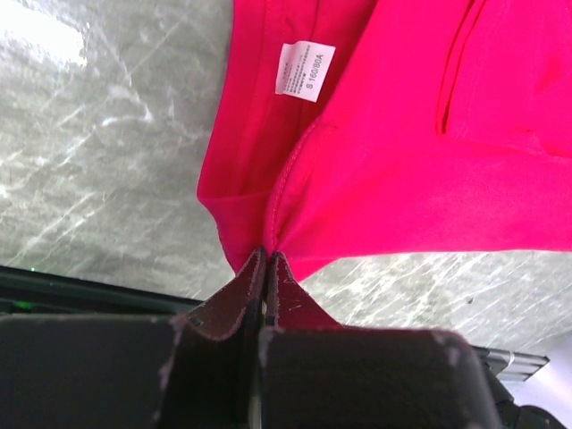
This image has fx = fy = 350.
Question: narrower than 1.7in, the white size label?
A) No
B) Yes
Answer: B)

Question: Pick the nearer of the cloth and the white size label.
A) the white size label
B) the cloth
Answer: A)

